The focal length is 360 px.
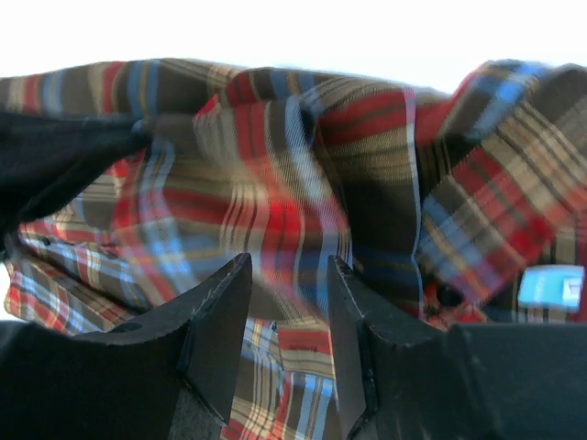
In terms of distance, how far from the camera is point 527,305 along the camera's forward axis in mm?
177

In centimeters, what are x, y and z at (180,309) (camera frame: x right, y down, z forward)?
(-3.0, 2.3, 8.9)

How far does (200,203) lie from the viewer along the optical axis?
0.196m

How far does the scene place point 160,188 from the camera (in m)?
0.203

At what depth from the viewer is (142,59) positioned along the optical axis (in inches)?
9.65

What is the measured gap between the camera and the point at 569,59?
0.145 metres

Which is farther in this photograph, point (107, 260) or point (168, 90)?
point (107, 260)

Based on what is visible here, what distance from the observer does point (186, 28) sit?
0.229m

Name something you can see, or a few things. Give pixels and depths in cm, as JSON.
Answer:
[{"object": "shirt", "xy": [275, 165], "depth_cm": 16.2}, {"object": "light blue neck label", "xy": [550, 286], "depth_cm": 16.6}]

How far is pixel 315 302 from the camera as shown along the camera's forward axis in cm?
17.9

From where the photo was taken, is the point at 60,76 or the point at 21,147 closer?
the point at 21,147

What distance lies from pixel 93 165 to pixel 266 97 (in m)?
0.103

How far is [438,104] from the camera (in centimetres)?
14.9

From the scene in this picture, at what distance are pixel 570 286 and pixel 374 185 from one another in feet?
0.330

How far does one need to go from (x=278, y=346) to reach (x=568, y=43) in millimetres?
227

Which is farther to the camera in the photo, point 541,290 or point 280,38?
point 280,38

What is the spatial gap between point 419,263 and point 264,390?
171 millimetres

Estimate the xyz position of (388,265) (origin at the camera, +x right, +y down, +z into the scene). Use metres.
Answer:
(0.045, 0.025, 0.188)
